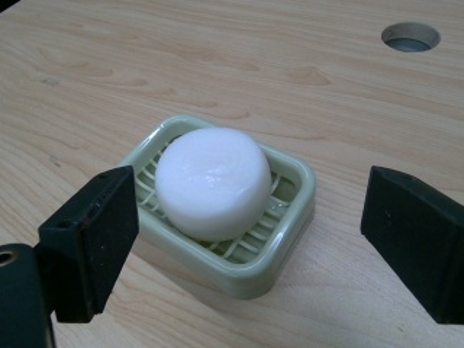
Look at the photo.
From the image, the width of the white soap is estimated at 63mm.
